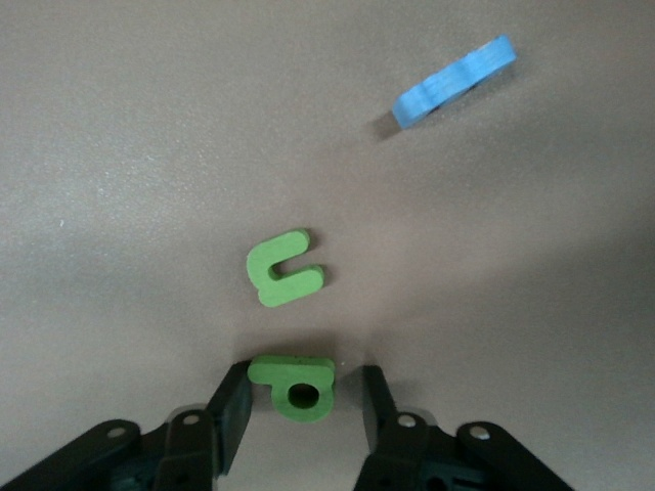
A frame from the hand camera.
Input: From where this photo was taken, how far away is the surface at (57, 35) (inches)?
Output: Roughly 5.2 in.
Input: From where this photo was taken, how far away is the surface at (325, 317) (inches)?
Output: Roughly 5.8 in.
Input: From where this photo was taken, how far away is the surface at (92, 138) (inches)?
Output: Roughly 5.4 in.
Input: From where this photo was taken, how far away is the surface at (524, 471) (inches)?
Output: Roughly 3.7 in.
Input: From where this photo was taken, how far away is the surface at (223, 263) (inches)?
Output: Roughly 5.7 in.
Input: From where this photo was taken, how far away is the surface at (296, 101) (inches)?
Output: Roughly 5.2 in.
